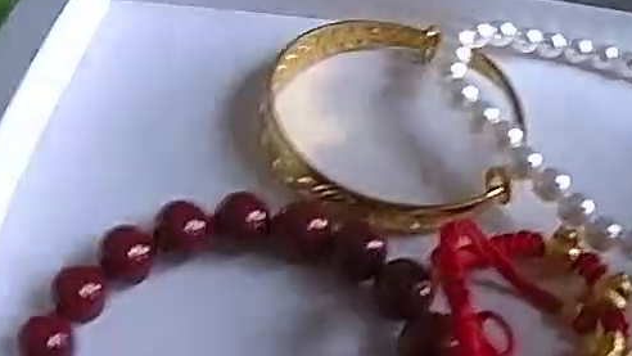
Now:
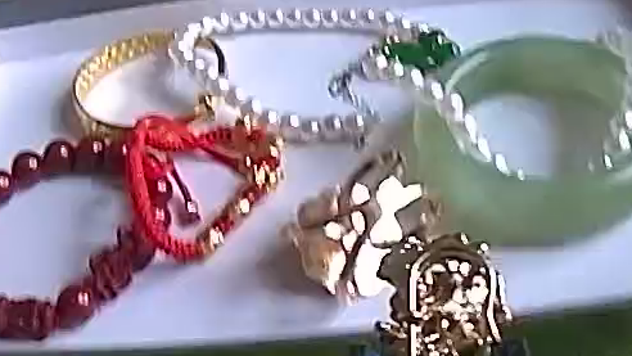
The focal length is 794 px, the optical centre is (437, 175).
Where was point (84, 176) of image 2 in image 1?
[283, 265]
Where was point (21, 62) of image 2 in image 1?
[153, 7]
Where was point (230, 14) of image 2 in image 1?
[514, 22]
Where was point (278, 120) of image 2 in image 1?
[620, 242]
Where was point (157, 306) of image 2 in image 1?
out of view
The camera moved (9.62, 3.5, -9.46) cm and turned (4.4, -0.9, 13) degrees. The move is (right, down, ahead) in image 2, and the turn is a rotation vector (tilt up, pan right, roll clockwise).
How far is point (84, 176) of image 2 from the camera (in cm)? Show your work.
Same point in image 1: (283, 265)
Lens distortion: too large to triangulate
Estimated depth ≈ 24.6 cm
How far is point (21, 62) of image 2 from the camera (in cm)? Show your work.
Same point in image 1: (153, 7)
Lens distortion: too large to triangulate
Estimated depth ≈ 29.1 cm
